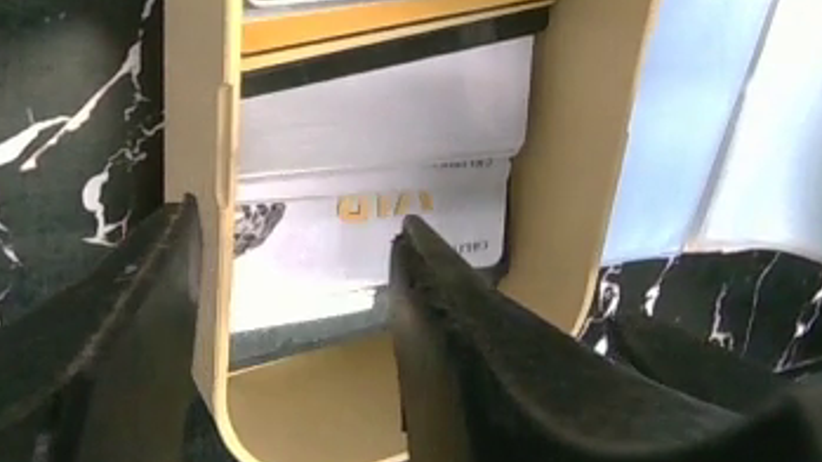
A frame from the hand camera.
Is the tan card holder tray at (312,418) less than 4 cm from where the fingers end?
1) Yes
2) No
2) No
